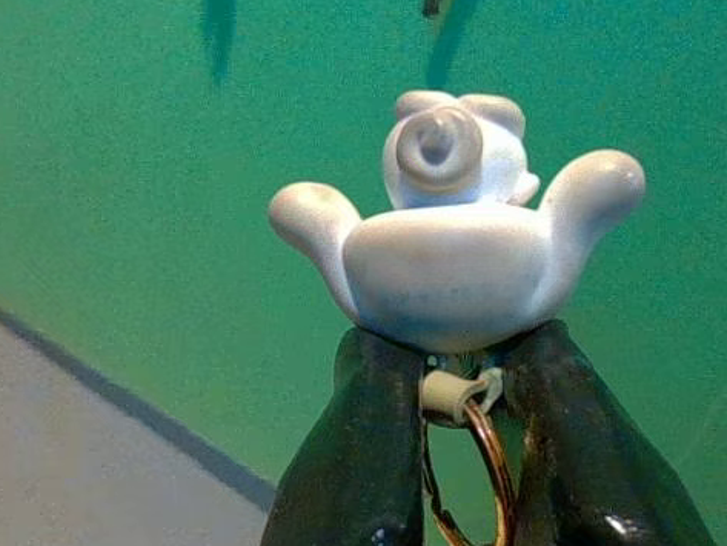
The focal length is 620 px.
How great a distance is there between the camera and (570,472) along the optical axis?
63mm

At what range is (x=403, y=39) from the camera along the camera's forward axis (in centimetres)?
17.5

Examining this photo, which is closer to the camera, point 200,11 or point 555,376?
point 555,376

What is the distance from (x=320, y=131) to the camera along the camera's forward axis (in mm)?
199

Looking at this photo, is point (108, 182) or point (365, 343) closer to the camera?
point (365, 343)

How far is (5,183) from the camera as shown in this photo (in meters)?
0.305

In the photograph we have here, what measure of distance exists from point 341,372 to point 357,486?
0.022 metres

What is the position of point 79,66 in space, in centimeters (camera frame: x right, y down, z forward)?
(-10.8, -7.8, 24.9)

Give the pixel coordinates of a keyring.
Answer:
(474, 485)

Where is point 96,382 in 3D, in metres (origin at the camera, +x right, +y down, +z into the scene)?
(-0.137, 0.057, 0.329)

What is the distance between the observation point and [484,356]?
86 mm

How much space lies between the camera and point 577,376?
0.073 metres

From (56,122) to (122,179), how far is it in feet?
0.131

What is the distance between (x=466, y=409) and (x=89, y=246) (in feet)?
0.816

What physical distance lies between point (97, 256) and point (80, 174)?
0.120 ft

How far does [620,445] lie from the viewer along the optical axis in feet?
0.211

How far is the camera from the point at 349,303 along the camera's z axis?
0.291 ft

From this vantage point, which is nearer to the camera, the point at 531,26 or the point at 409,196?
the point at 409,196

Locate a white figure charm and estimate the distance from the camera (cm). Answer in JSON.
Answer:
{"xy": [446, 237], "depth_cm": 8.1}
